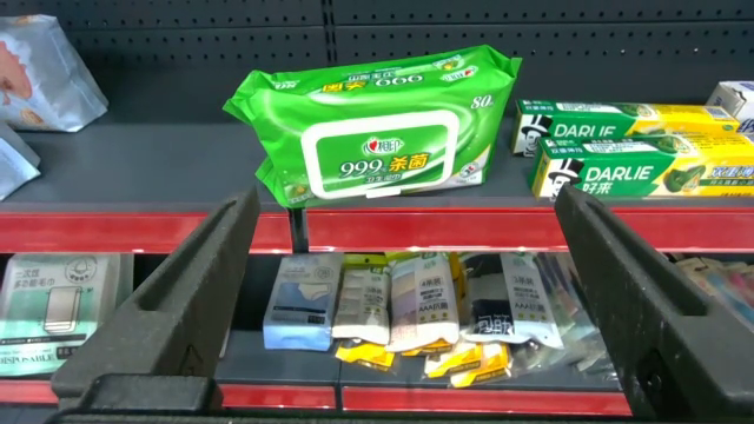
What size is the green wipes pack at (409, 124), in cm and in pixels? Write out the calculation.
Actual size ~ 18.7 cm
Endpoints: (261, 141), (501, 114)
Apparent size = sqrt((501 - 261)**2 + (141 - 114)**2) = 242 px
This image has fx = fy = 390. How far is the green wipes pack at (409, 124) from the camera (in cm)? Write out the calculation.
Depth = focal length * actual size / apparent size = 390 * 18.7 / 242 = 30.1 cm
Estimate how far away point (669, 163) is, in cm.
31.9
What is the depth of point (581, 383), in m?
0.655
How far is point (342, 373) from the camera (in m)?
0.691
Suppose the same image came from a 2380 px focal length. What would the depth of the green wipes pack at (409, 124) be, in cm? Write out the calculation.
Depth = focal length * actual size / apparent size = 2380 * 18.7 / 242 = 183.9 cm
